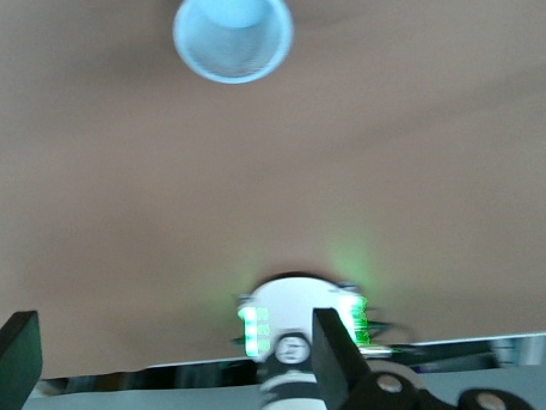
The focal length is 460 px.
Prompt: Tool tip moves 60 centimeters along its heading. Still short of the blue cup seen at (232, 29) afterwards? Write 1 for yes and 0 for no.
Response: 0

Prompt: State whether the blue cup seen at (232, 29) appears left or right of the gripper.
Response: Right.

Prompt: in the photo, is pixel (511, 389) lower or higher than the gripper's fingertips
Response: Lower.

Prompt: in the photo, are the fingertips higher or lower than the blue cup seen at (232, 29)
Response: Lower.

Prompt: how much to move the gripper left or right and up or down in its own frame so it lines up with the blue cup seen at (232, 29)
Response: Right 3.9 centimeters / up 14.1 centimeters.

